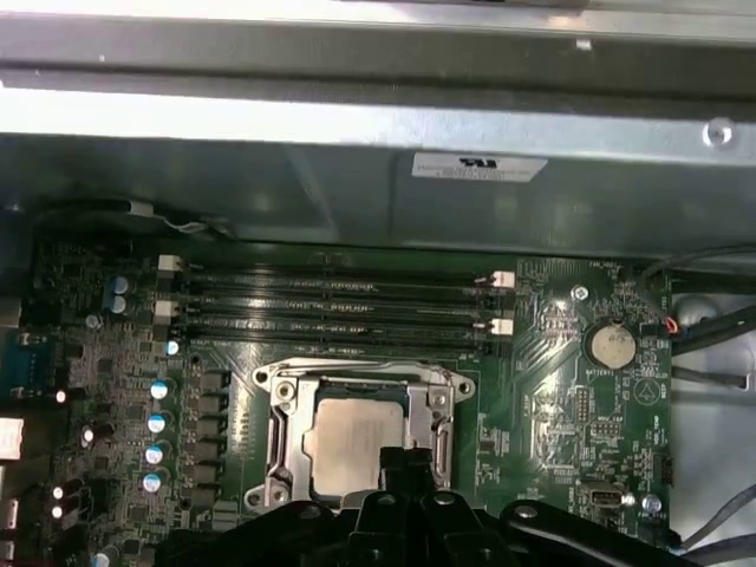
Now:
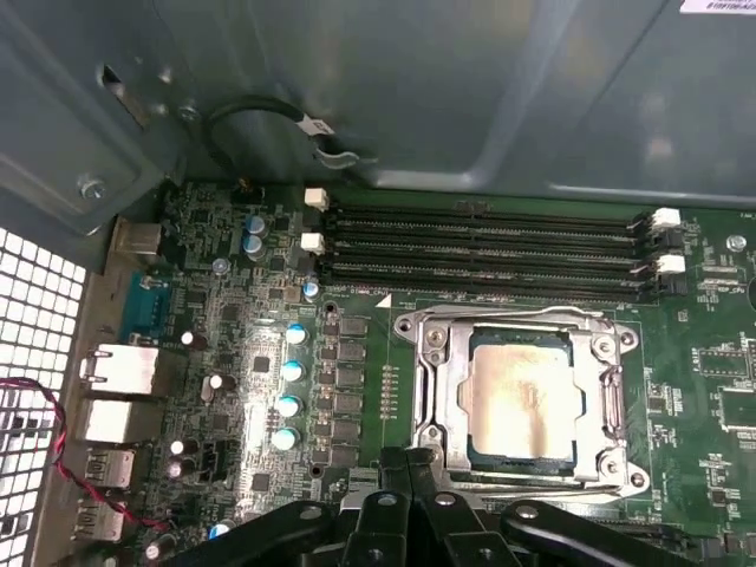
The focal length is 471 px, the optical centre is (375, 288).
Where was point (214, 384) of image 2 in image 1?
[87, 437]
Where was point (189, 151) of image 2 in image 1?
[39, 228]
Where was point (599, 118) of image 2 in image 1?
[406, 215]
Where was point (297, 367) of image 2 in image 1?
[160, 420]
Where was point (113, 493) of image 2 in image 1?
[3, 534]
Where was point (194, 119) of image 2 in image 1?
[25, 214]
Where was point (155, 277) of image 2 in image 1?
[33, 333]
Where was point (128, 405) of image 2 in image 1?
[3, 467]
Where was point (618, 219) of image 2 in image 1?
[467, 273]
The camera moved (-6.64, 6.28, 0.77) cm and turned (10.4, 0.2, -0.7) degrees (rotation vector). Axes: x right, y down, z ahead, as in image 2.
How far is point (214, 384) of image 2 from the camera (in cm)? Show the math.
Match in image 1: (87, 437)
Lens distortion: small
Without the rotation = (87, 437) rotated by (-10.4, -0.2, 0.7) degrees = (59, 534)
Parallax in x = 59 - 214 = -155 px
Pixels from centre = 59 - 375 = -316 px
Depth = (focal length * move right - pixels from centre * move ahead) / parallax = (471 * (-6.64) - (-316) * 0.77) / (-155) = (-3127.44 - (-243.32)) / (-155) = -2884.12 / (-155) = 18.6 cm
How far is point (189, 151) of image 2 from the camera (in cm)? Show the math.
Match in image 1: (39, 228)
Lens distortion: small
Without the rotation = (39, 228) rotated by (-10.4, -0.2, 0.7) degrees = (39, 310)
Parallax in y = 310 - 151 = 159 px
Pixels from centre = 310 - 288 = 22 px
Depth = (focal length * move down - pixels from centre * move ahead) / parallax = (471 * 6.28 - 22 * 0.77) / 159 = (2957.88 - 16.94) / 159 = 2940.94 / 159 = 18.5 cm
